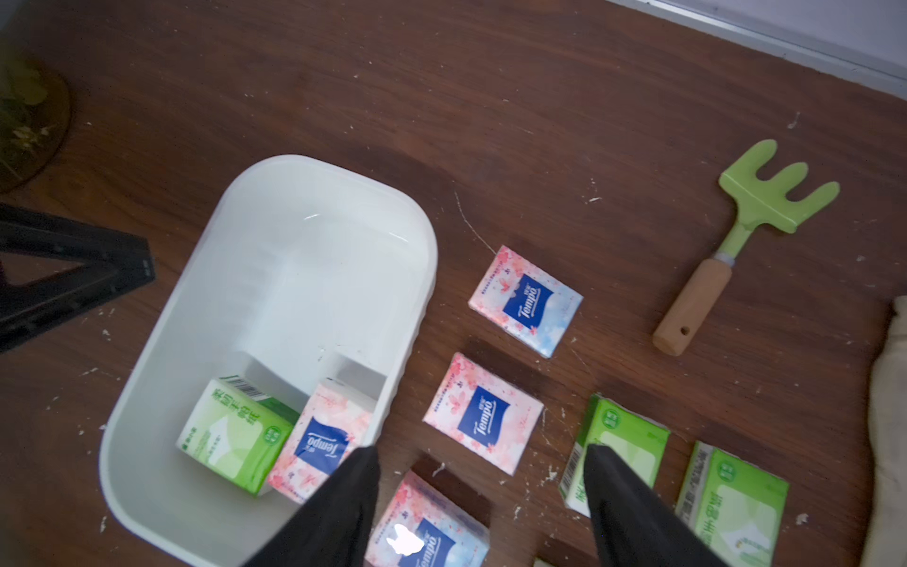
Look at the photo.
A hand reaching in from which edge of the photo is less likely to knock the rake handle, right or left? Return JSON. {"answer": "left"}
After turning the image 90 degrees counterclockwise, is the rake handle below or above the pink packet at [486, 414]? Return JSON. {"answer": "above"}
Left or right: which direction should I push the placed green packet at [615, 428] to close its gap with the photo's centre line? Return JSON. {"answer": "left"}
Counting pixel rows from the top of the image, which of the pink packet at [486, 414] or the rake handle has the higher row index? Return JSON. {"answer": "the pink packet"}
Suppose you tipped the photo onto its side so its top edge faced right. Which of the pink packet at [486, 414] or the rake handle would sit nearer the left edge? Return JSON. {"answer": "the pink packet"}
